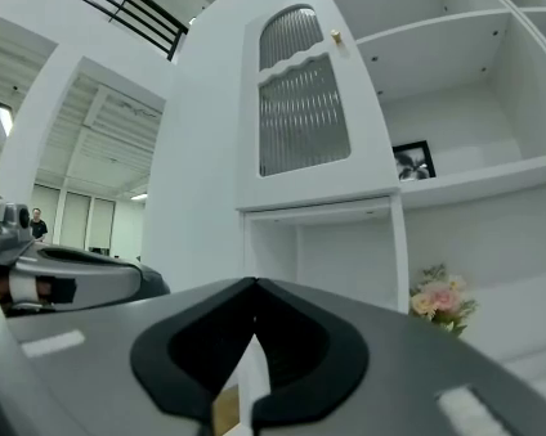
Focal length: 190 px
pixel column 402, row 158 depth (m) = 0.440
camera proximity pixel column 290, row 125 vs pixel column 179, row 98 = pixel column 290, row 125
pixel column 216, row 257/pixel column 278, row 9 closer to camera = pixel column 278, row 9
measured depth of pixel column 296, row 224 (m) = 0.495
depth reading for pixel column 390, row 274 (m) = 0.438
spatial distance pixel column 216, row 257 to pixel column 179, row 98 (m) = 1.215
